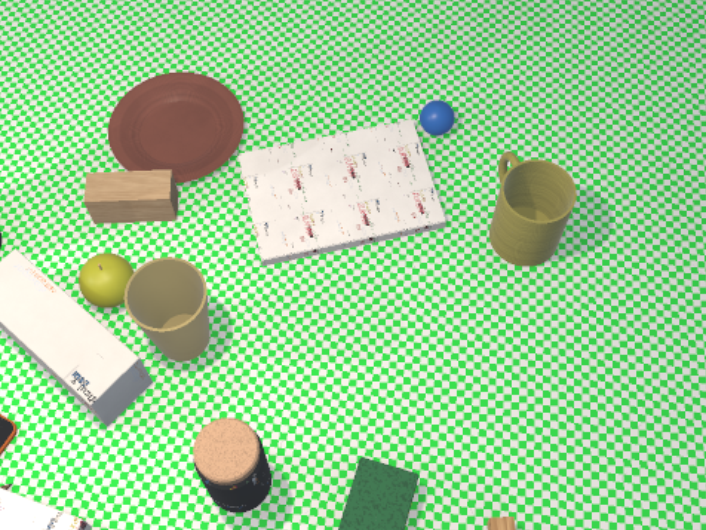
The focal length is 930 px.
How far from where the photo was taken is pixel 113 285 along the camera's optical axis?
1002 millimetres

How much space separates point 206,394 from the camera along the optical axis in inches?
39.25

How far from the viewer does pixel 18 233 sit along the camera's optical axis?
1089 mm

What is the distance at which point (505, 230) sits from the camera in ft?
3.362

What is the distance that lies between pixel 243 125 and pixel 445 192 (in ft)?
0.851

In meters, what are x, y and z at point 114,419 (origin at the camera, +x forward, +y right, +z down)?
(0.982, -0.252, 0.163)

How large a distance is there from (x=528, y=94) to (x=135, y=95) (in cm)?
49.4

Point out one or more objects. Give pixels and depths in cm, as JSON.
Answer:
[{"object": "jar", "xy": [232, 465], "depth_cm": 84.0}, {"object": "plate", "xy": [177, 125], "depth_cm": 115.5}]

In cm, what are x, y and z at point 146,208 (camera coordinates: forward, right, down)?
(106.9, -23.8, -6.5)

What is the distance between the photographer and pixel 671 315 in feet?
3.407

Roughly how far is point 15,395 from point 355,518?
391 millimetres

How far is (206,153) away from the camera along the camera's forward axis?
1.132m

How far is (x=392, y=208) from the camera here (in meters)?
1.086

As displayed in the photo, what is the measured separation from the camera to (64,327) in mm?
955
